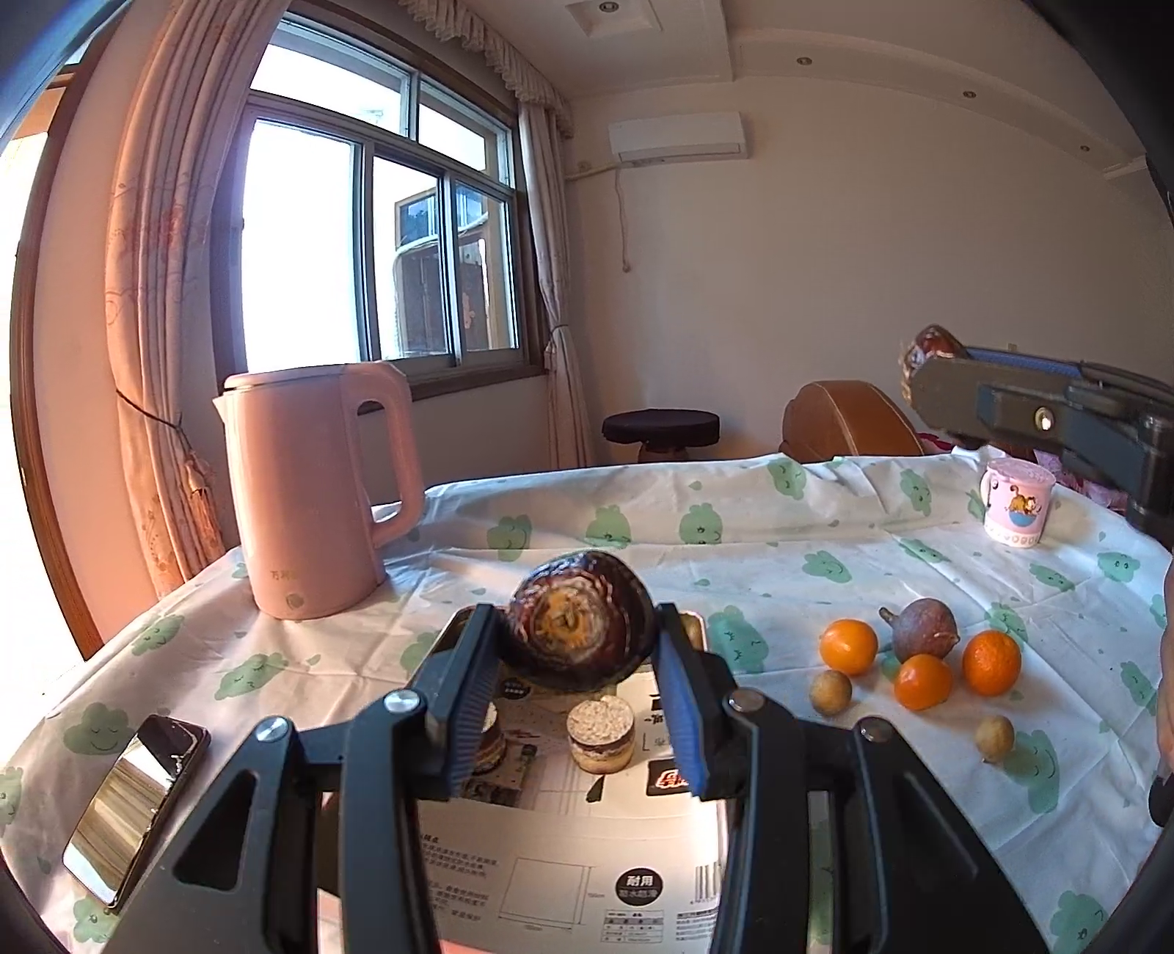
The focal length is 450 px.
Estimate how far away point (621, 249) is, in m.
2.328
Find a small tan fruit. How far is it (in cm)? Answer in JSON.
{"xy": [829, 693], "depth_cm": 19.9}
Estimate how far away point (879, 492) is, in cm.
42.8
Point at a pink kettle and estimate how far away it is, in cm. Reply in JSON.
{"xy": [312, 538], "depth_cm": 33.2}
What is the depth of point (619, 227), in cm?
228.3
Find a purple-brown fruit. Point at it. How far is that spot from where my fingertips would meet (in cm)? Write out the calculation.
Where the fingertips would meet: at (573, 619), depth ~ 13.1 cm
Purple-brown fruit: at (580, 614), depth ~ 10.6 cm
Ahead = object depth - fingertip depth = 10.6 - 13.1 = -2.5 cm
Right of the fingertips ~ 0.2 cm
Down from the fingertips ~ -0.8 cm
Total distance = sqrt(ahead**2 + right**2 + down**2) = sqrt((-2.5)**2 + 0.2**2 + (-0.8)**2) = 2.6 cm
